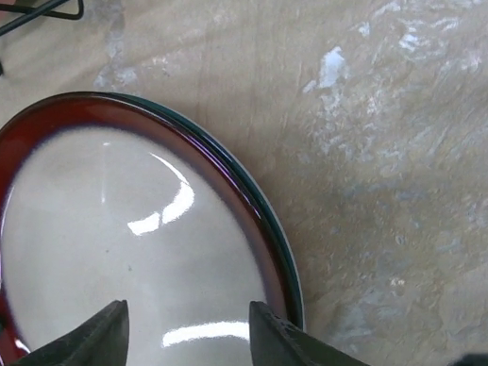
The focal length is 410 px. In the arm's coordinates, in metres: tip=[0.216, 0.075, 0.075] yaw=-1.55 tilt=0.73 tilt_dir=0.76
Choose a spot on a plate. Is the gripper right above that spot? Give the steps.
Plate: pixel (119, 209)
Going straight down, the gripper lands at: (229, 275)
Gap right in the image ≈ -0.059 m
Gap up in the image ≈ 0.022 m
Image right, in the arm's axes = (cos(yaw), sin(yaw)) = (cos(-1.55), sin(-1.55)) = (0.021, -1.000)
Image up, in the arm's axes = (-sin(yaw), cos(yaw)) = (1.000, 0.021)
Move = gap right × image right + gap up × image up = -0.059 × (0.021, -1.000) + 0.022 × (1.000, 0.021) = (0.021, 0.059) m
New position = tip + move = (0.216, 0.075) + (0.021, 0.059) = (0.237, 0.134) m
Length of the move = √(0.021² + 0.059²) = 0.063 m
Lined up (within 0.02 m)? 0.063 ≥ 0.02, so no
